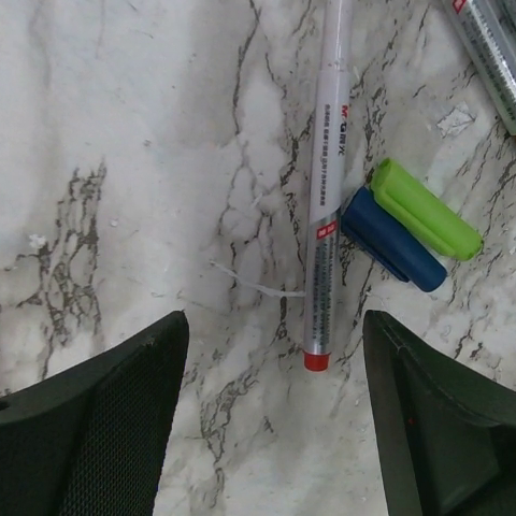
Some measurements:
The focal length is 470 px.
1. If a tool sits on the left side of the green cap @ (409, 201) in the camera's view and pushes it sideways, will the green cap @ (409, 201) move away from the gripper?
Yes.
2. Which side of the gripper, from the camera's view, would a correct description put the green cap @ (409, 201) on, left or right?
Right.
